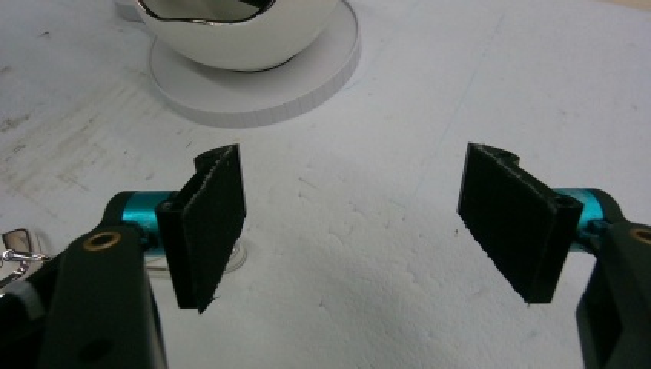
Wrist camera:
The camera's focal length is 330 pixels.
Operator: Estimate how far from the lens the spot at column 231, row 168 is. Answer in centimeters.
Robot: 10.1
Operator: How much farther from the viewer is the spot at column 467, row 128 than the spot at column 148, row 280 in centimeters?
Robot: 15.1
Operator: From this vantage point, how far off is the spot at column 62, row 68 in centimeters?
Robot: 28.2
Operator: Answer this for the image: the spot at column 324, row 325 closer to the camera than the spot at column 610, row 94?
Robot: Yep
